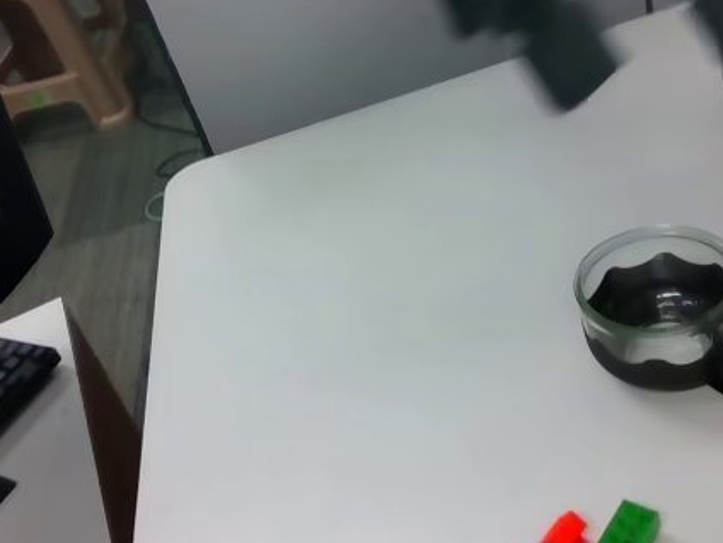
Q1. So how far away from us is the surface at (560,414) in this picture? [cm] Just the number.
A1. 50.4

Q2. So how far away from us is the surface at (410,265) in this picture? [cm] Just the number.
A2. 62.2

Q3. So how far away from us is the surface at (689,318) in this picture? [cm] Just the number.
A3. 51.4

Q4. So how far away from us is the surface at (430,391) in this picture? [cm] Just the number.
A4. 53.9

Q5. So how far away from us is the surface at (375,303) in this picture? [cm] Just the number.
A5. 60.6

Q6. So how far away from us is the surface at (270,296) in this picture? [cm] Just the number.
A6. 64.0

